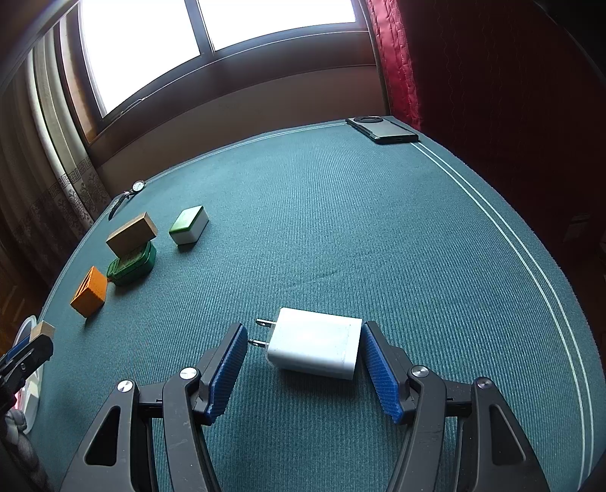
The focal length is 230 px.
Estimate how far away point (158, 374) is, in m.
0.128
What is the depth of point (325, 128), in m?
0.395
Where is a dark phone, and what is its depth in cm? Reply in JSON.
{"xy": [382, 131], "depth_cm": 31.8}
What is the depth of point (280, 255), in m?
0.181
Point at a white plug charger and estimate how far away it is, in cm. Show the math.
Location: (316, 347)
Edge pixels: (268, 336), (357, 349)
Apparent size = sqrt((357 - 268)^2 + (349 - 336)^2) = 90 px
Physical size ≈ 4.3 cm
Distance from the camera = focal length * physical size / apparent size = 230 * 4.3 / 90 = 11.0 cm
